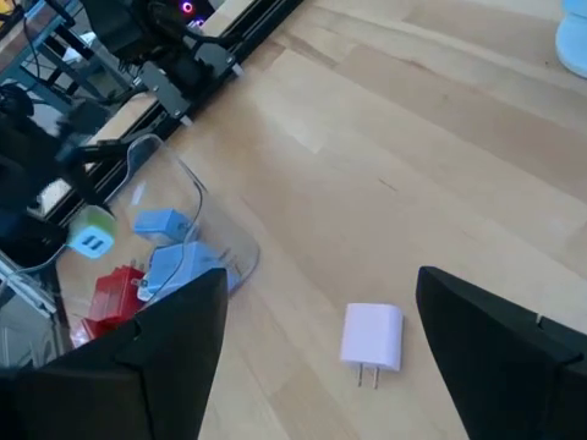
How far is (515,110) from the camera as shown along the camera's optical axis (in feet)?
1.133

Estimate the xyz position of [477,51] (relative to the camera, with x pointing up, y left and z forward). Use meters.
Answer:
(0.168, -0.183, 0.393)

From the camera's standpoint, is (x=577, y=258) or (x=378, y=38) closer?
(x=577, y=258)

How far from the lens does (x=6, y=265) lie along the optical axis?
1.740 feet

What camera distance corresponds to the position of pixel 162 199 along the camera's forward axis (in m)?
0.538

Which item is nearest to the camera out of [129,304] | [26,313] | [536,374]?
[536,374]

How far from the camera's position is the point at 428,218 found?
34.0cm

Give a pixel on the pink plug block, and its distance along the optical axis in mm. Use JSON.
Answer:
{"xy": [374, 336], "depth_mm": 291}

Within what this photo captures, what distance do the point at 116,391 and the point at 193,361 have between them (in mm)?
28

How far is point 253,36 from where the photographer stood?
0.586 m

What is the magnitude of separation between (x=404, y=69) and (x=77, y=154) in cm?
33.9

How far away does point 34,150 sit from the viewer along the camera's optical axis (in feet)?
0.975

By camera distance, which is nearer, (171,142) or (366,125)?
(366,125)

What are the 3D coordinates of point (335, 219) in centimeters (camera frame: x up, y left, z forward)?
(0.1, -4.1, 38.6)

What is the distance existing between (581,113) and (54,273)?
2.197ft

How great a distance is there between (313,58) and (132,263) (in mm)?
355

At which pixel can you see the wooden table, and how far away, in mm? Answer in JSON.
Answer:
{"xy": [450, 159], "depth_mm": 355}

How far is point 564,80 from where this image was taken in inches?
13.24

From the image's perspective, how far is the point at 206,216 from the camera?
1.571 ft
